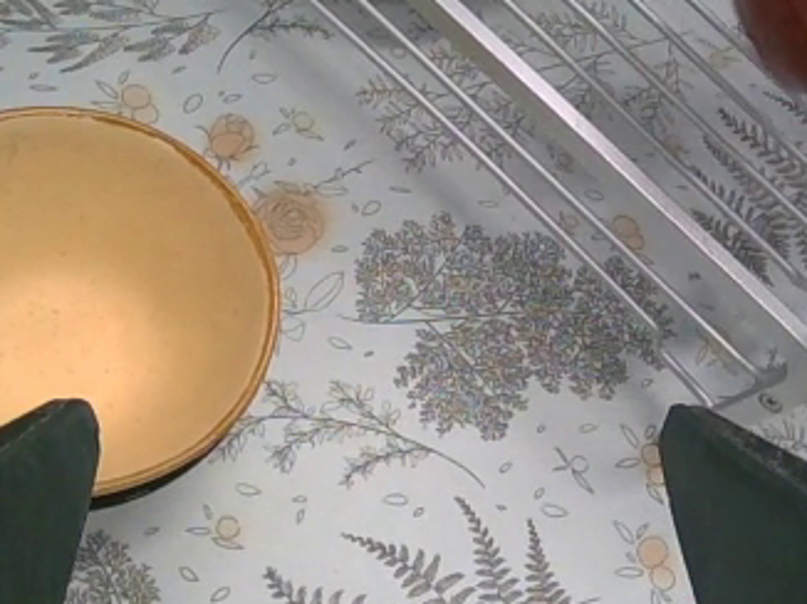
1. Should a planner that only sees the left half of the picture be able to grasp the dish rack at column 600, row 82?
No
2. Starting from the middle of the photo, should the arm slide right or left to avoid the tan bowl at column 40, row 256?
Right
